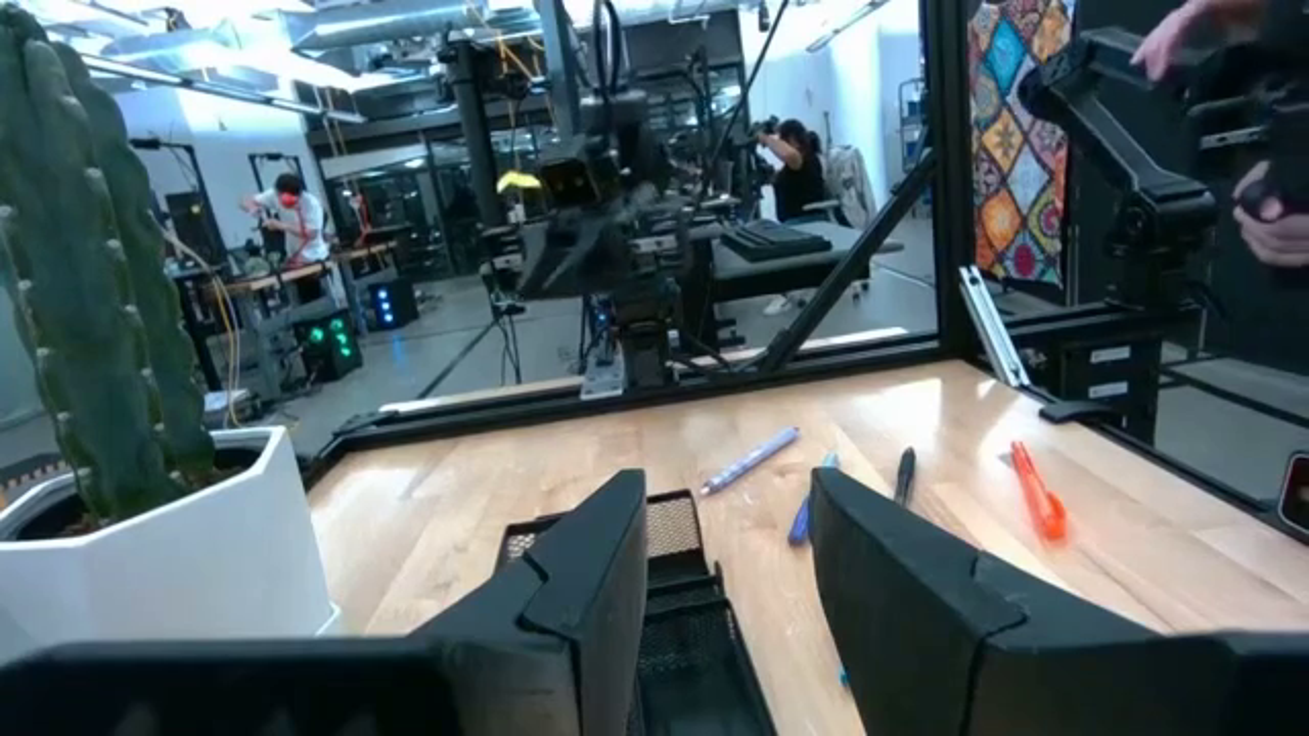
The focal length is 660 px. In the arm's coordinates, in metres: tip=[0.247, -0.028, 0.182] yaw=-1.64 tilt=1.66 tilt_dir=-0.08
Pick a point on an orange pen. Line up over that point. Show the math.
Orange pen: pixel (1044, 501)
Where the gripper would land: below the image
Error right in the image ~ 0.219 m
Error up in the image ~ 0.300 m
Image right, in the arm's axes = (cos(yaw), sin(yaw)) = (cos(-1.64), sin(-1.64)) = (-0.069, -0.998)
Image up, in the arm's axes = (-sin(yaw), cos(yaw)) = (0.998, -0.069)
Move = error right * image right + error up * image up = 0.219 * (-0.069, -0.998) + 0.300 * (0.998, -0.069) = (0.284, -0.239) m
New position = tip + move = (0.247, -0.028) + (0.284, -0.239) = (0.531, -0.267) m
Distance to move = sqrt(0.284**2 + (-0.239)**2) = 0.371 m
Lined up already (within 0.02 m)? 0.371 >= 0.02, so no
